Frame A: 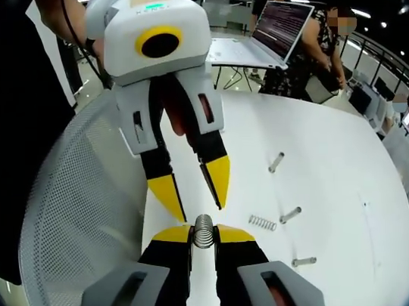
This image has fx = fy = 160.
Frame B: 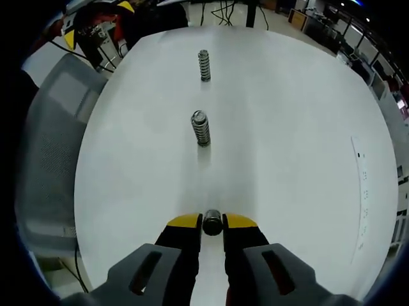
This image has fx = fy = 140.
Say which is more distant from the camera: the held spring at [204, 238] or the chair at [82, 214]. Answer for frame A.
chair

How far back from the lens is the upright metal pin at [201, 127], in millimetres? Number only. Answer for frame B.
122

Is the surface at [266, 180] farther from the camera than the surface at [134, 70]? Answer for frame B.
No

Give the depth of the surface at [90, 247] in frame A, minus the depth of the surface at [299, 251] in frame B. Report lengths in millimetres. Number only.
62

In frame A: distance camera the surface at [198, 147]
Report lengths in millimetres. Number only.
124

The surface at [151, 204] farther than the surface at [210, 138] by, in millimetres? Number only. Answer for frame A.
143

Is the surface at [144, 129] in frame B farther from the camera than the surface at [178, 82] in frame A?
Yes

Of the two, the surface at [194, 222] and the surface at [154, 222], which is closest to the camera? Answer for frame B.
surface at [194, 222]

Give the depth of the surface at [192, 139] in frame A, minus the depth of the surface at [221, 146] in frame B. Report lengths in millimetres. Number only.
-36

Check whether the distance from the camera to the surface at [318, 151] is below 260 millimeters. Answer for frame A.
No

